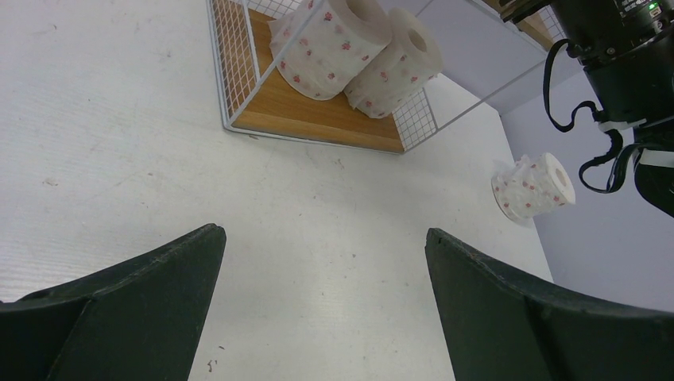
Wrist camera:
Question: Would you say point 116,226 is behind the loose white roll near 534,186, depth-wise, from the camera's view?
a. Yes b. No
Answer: b. No

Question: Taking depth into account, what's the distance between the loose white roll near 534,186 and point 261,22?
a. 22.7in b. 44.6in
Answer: a. 22.7in

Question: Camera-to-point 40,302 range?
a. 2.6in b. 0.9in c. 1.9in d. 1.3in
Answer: a. 2.6in

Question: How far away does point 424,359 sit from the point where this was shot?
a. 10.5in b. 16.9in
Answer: b. 16.9in

